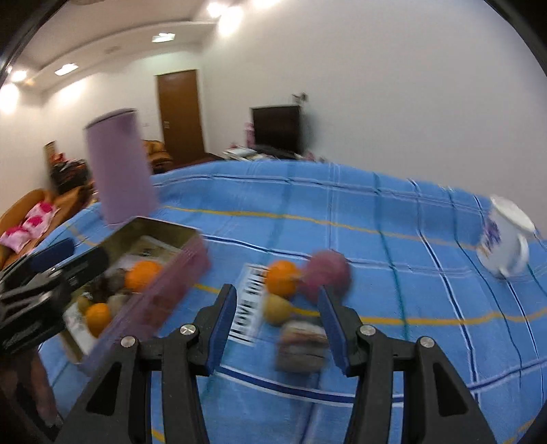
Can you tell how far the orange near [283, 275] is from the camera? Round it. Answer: 7 inches
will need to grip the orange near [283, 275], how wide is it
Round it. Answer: 1 inch
